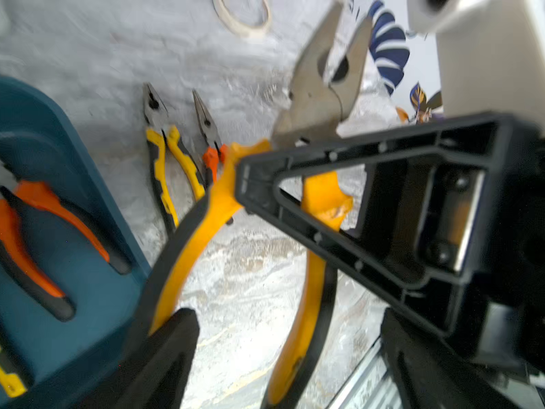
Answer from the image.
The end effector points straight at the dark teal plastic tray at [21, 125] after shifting nine inches to the left and two inches up.
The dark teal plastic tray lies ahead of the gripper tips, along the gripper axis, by five inches.
